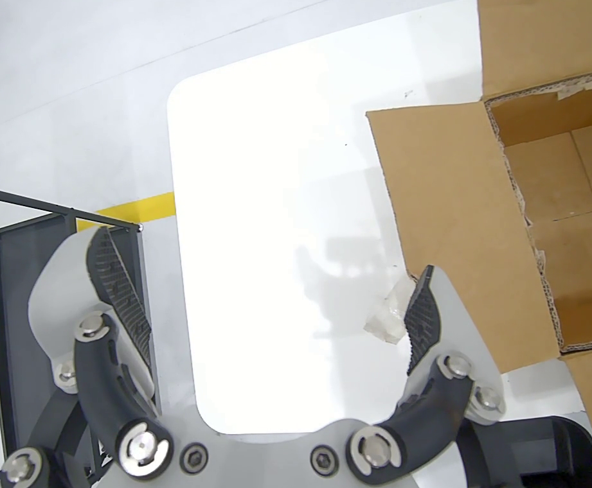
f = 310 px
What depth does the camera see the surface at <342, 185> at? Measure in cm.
roughly 46.6 centimeters
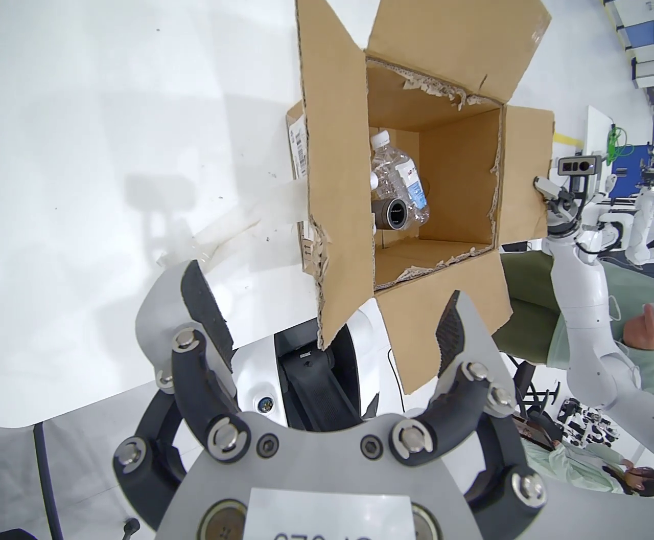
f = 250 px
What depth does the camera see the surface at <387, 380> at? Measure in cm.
roughly 121.9 centimeters
